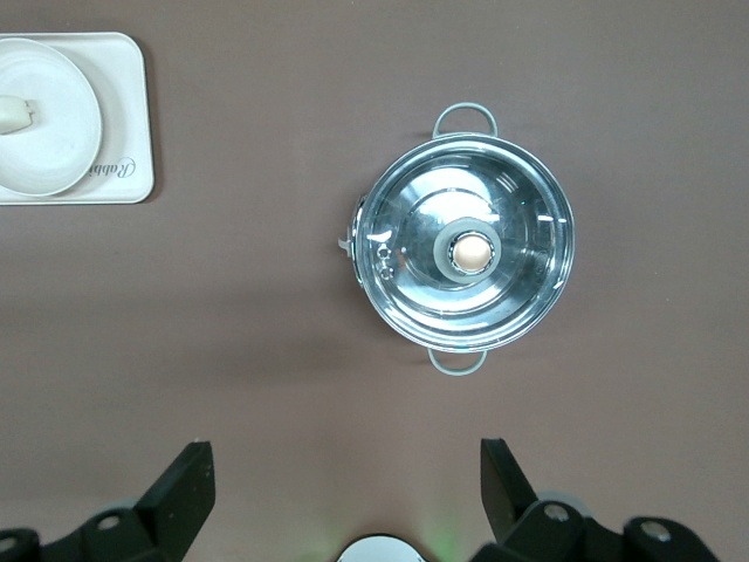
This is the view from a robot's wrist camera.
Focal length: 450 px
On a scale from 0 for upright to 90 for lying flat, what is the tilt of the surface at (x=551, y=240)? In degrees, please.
Approx. 22°.
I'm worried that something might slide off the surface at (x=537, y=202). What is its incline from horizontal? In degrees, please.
Approx. 74°.
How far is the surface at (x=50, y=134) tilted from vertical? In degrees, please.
Approx. 89°.
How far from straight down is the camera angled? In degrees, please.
Approx. 10°.
